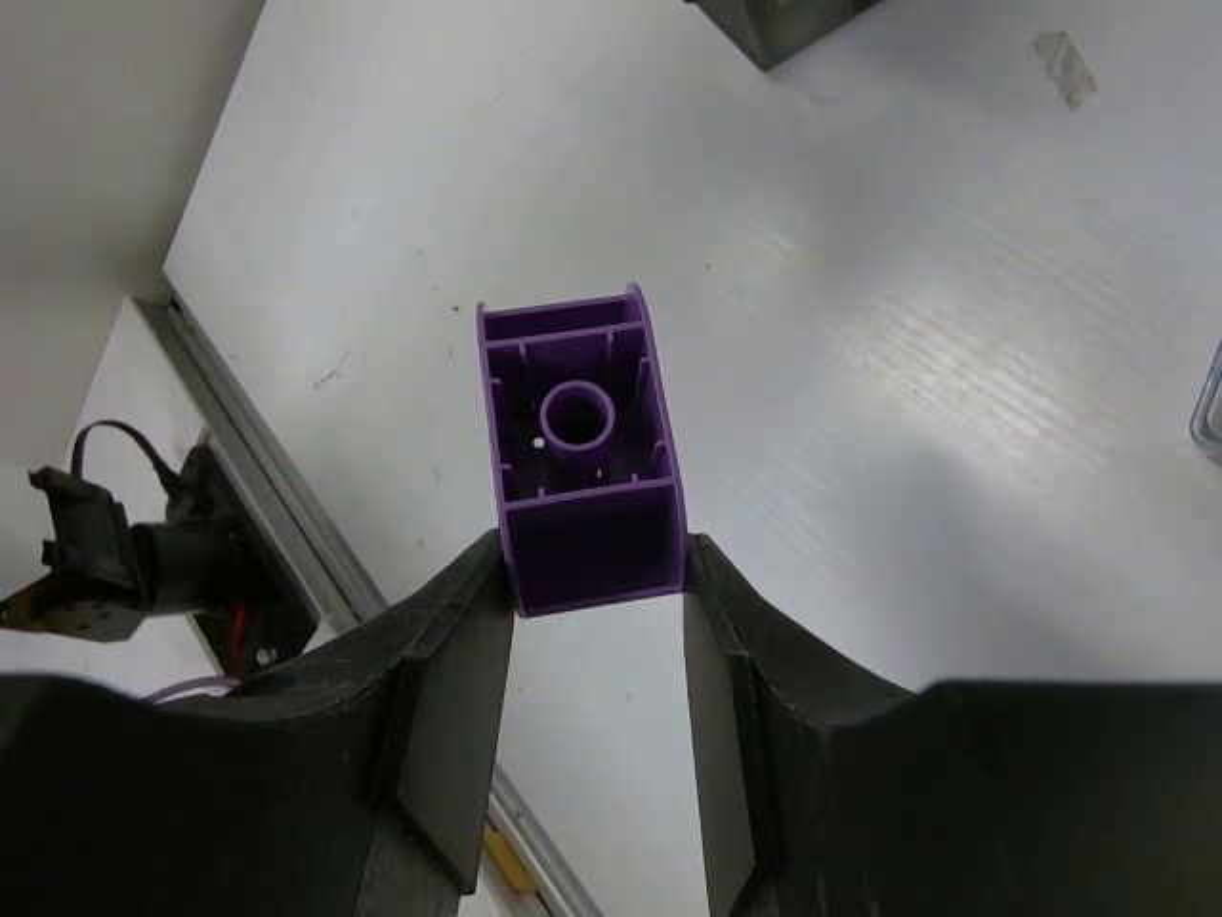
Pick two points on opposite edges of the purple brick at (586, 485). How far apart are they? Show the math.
Real size ≈ 6.0 cm
Opposite edges: (559, 304), (605, 602)
Size in the image = √((605 − 559)² + (602 − 304)²) = 302 px
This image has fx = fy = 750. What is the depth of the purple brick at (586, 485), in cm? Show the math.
Depth = focal length × real size / size in the image = 750 × 6.0 / 302 = 14.9 cm
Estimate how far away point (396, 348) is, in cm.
44.7
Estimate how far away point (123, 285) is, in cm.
64.3
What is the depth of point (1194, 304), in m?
0.230
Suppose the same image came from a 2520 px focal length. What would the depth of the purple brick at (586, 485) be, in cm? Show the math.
Depth = focal length × real size / size in the image = 2520 × 6.0 / 302 = 50.1 cm
